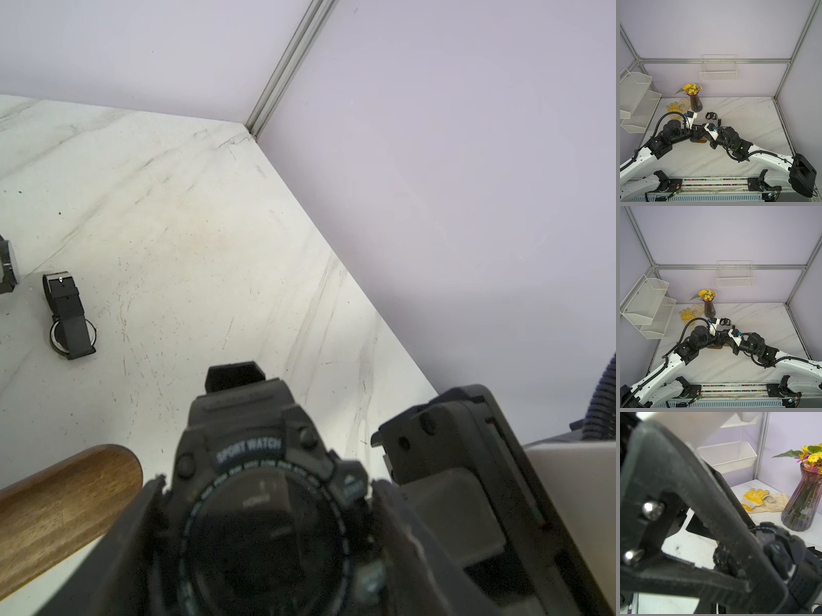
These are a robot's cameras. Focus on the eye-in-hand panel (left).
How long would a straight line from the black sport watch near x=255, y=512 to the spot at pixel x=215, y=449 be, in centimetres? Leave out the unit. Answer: 1.6
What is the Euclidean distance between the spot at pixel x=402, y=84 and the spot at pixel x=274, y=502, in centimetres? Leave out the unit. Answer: 72.6
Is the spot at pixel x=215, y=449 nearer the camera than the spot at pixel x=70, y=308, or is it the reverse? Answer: spot at pixel x=215, y=449
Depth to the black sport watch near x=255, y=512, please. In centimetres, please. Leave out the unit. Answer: 8.0
